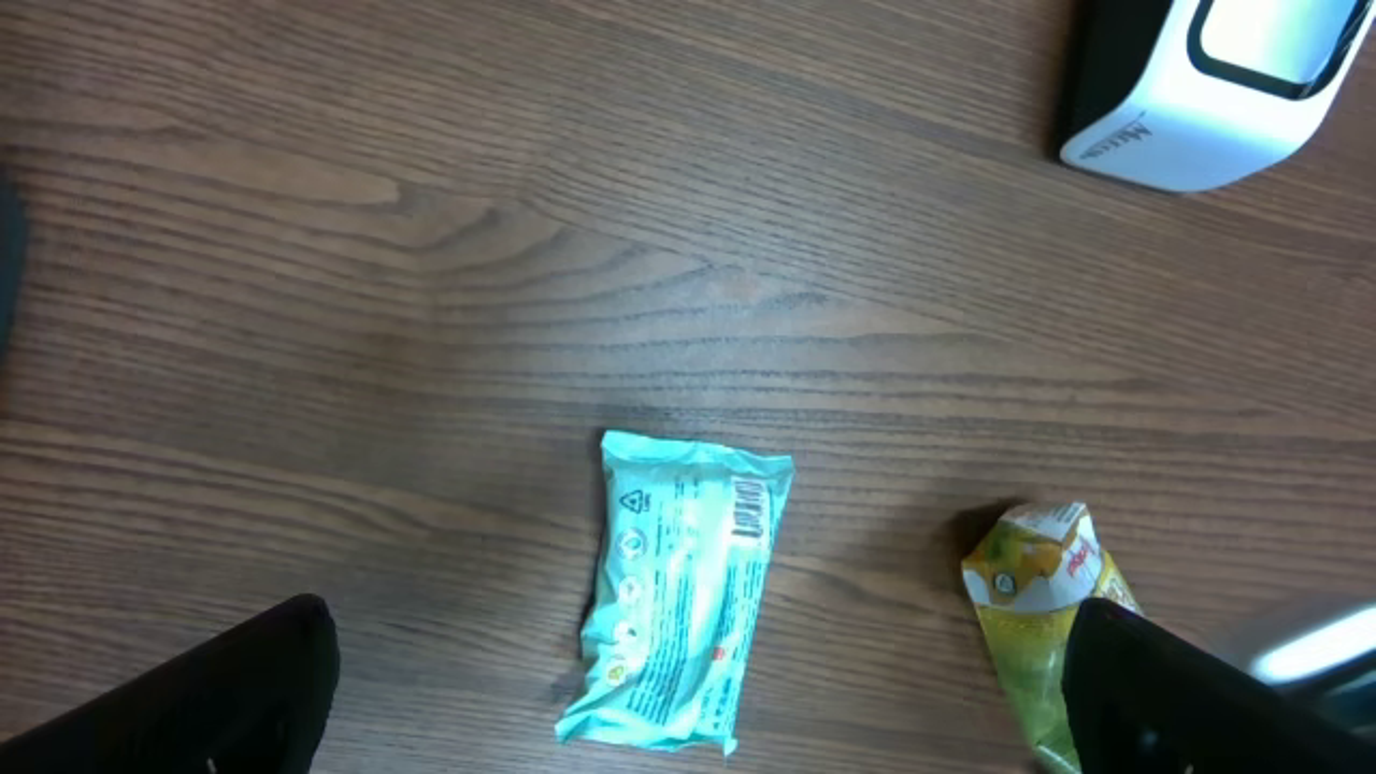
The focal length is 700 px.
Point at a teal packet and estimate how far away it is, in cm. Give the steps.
Pixel: (695, 493)
Endpoints: (596, 586), (757, 612)
Size in pixels = sqrt((757 - 596)^2 + (612 - 586)^2) = 163 px
Actual size ≈ 6.7 cm
Depth = focal length * actual size / size in pixels = 700 * 6.7 / 163 = 28.8 cm
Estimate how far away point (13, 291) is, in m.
0.257
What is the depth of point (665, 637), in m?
0.286
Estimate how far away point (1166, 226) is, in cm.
35.0
